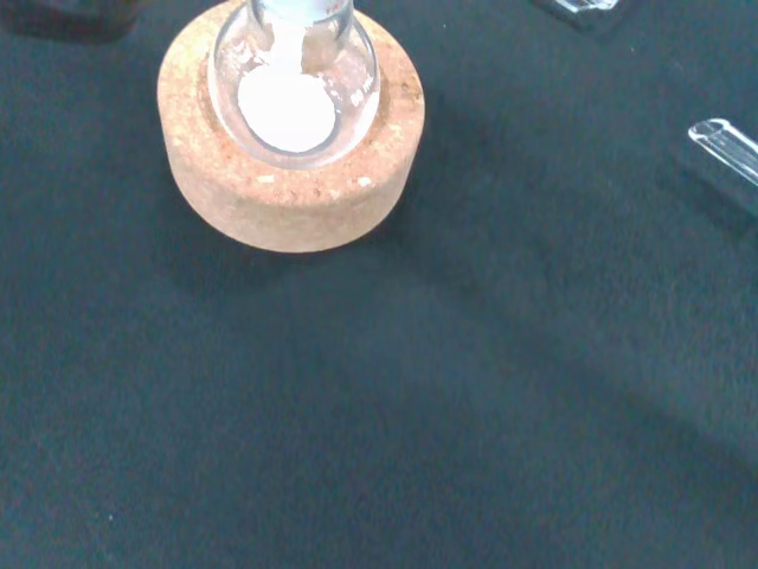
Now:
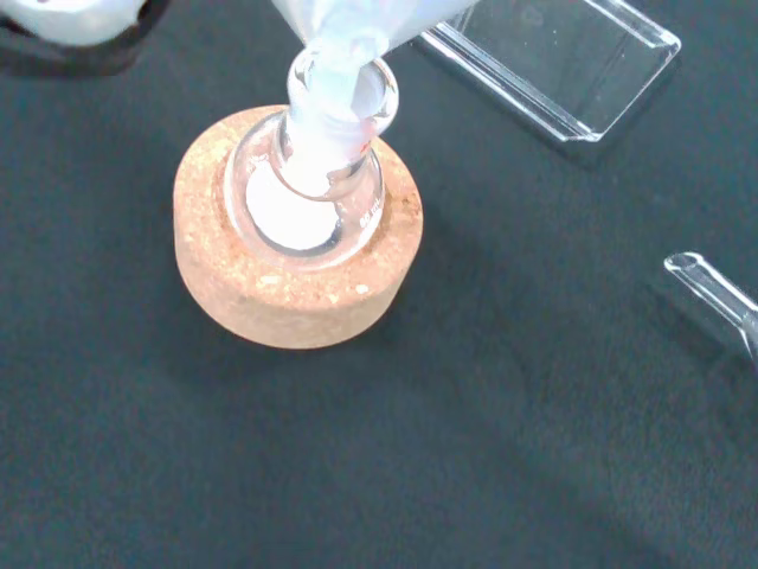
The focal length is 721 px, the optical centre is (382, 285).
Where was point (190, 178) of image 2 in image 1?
[172, 78]
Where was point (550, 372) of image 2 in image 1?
[570, 256]
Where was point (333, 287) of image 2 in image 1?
[333, 182]
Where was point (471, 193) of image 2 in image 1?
[477, 76]
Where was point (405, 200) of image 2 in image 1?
[404, 85]
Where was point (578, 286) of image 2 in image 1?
[597, 165]
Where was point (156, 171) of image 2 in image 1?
[141, 79]
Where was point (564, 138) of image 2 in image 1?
[575, 8]
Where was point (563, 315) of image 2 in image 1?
[582, 197]
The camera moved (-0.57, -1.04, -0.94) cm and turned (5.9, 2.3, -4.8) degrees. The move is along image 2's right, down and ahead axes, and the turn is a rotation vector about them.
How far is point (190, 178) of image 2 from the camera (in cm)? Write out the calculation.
Match in image 1: (172, 78)
Lens distortion: small
Corrected for the turn = (172, 78) rotated by (-5.9, -2.3, 4.8) degrees = (161, 137)
Shift in y = 137 − 178 = -41 px
Pixels from centre = 137 − 285 = -148 px
Depth = (focal length × move down − pixels from centre × move ahead) / shift = (721 × (-1.04) − (-148) × (-0.94)) / (-41) = (-749.84 − 139.12) / (-41) = -888.96 / (-41) = 21.7 cm
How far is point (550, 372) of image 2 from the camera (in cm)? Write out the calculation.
Match in image 1: (570, 256)
Lens distortion: small
Corrected for the turn = (570, 256) rotated by (-5.9, -2.3, 4.8) degrees = (538, 345)
Shift in y = 345 − 372 = -27 px
Pixels from centre = 345 − 285 = 60 px
Depth = (focal length × move down − pixels from centre × move ahead) / shift = (721 × (-1.04) − 60 × (-0.94)) / (-27) = (-749.84 − (-56.4)) / (-27) = -693.44 / (-27) = 25.7 cm
